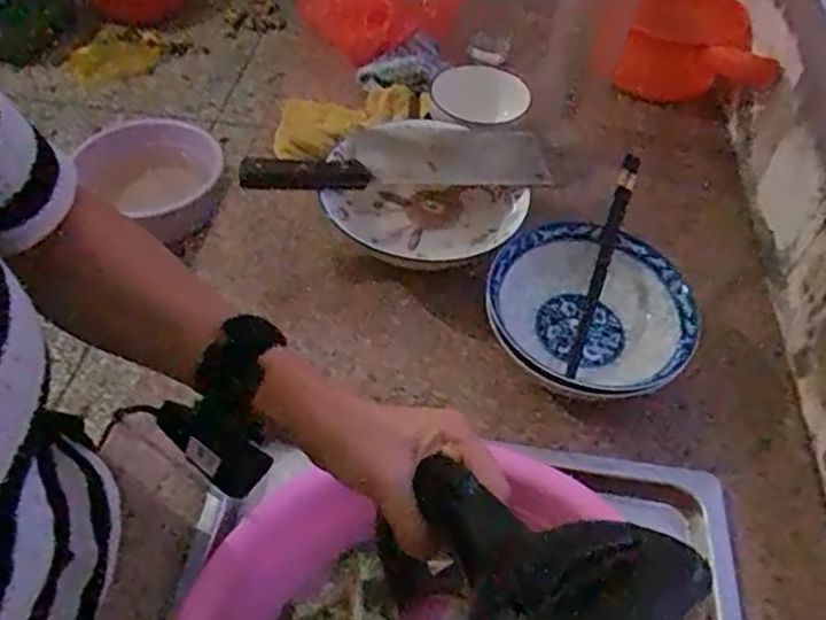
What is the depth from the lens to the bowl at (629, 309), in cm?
61.3
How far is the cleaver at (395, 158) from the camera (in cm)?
67.7
